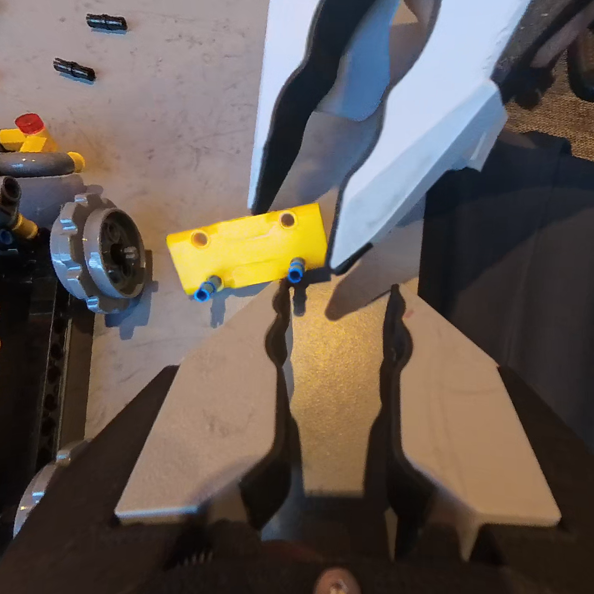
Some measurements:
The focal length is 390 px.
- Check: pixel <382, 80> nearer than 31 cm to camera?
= Yes.
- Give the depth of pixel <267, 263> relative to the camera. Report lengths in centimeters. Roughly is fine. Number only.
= 15
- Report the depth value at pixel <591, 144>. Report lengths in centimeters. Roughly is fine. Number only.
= 94
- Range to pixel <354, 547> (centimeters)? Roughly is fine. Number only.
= 13
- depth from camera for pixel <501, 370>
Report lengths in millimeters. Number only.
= 87
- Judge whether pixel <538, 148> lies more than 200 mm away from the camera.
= Yes.
